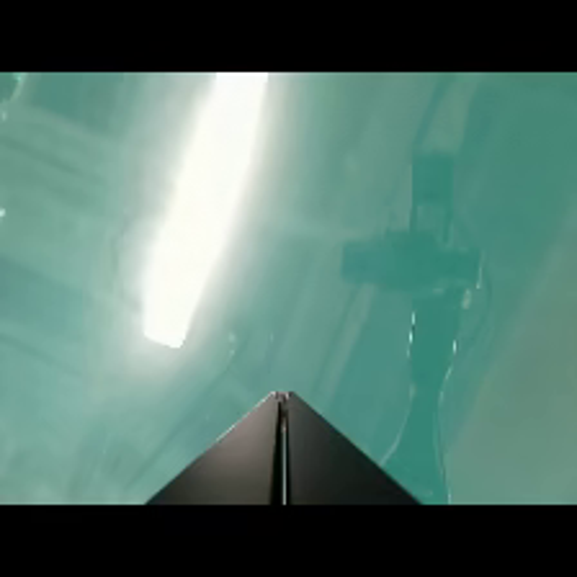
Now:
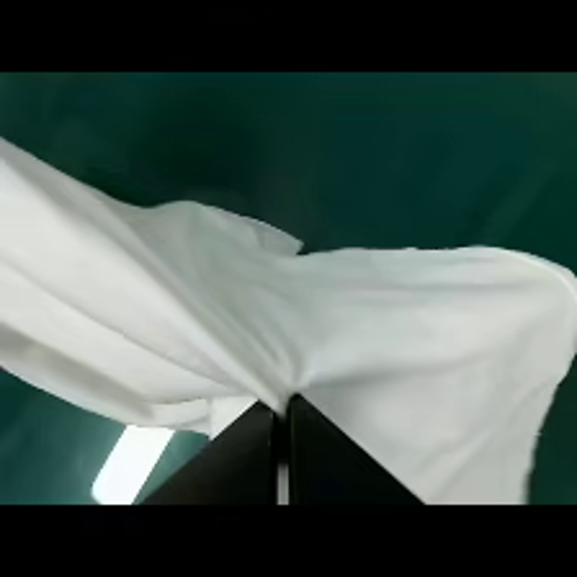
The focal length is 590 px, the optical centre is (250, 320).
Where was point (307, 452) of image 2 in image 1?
on the gripper
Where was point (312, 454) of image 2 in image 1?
on the gripper
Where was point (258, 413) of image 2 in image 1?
on the gripper
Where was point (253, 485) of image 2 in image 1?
on the gripper
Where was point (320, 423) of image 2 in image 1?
on the gripper
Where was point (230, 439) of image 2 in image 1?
on the gripper
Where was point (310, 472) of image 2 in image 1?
on the gripper
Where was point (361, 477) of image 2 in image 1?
on the gripper
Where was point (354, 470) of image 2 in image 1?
on the gripper
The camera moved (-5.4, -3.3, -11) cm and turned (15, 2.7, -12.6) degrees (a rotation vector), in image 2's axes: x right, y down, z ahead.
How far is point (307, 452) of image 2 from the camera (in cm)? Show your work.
In image 1: it moves with the camera, so can't triangulate
Estimated depth ~ 12.6 cm
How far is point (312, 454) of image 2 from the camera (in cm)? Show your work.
In image 1: it moves with the camera, so can't triangulate
Estimated depth ~ 12.4 cm
